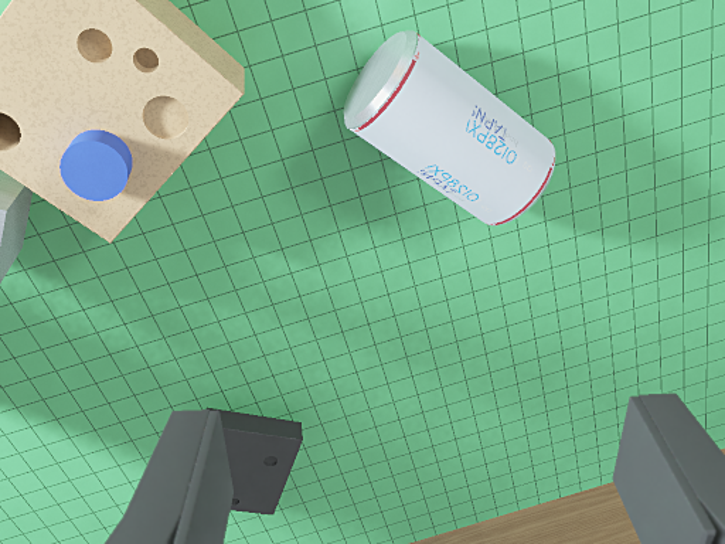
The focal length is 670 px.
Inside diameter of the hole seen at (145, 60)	1.3 centimetres
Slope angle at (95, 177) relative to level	0 deg
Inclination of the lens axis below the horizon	59 deg
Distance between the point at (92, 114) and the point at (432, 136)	18.3 centimetres
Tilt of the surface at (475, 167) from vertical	82 deg
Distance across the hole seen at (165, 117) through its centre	2.4 centimetres
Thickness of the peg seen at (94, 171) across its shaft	3.4 centimetres
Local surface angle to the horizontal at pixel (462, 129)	15 deg
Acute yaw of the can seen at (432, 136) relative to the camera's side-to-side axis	37 deg
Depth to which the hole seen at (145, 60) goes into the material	1.0 centimetres
